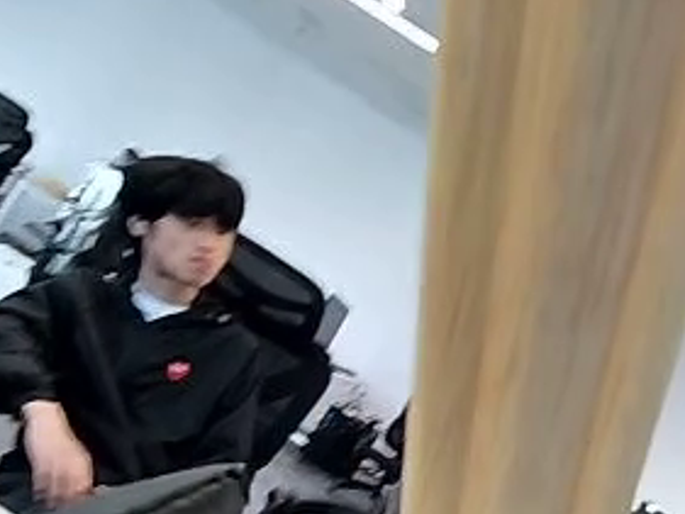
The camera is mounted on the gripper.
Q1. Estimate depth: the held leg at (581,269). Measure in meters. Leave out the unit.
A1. 0.088

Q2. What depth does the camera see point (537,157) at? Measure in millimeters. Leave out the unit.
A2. 84

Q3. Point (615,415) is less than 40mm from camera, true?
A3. No

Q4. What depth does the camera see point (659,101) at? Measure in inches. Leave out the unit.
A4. 3.1

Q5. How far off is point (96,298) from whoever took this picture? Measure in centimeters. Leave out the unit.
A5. 153.3

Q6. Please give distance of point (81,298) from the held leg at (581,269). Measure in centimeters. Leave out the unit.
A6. 151.1

